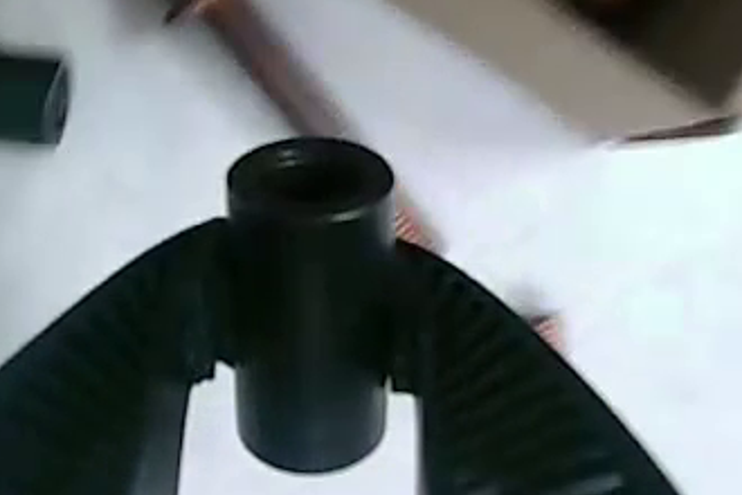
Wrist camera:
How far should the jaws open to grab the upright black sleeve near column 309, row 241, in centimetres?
2.1

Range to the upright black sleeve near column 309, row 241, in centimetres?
11.7

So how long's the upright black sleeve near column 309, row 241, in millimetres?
44

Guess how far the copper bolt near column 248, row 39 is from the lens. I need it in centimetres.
18.3

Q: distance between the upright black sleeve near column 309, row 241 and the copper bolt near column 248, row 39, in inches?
2.9

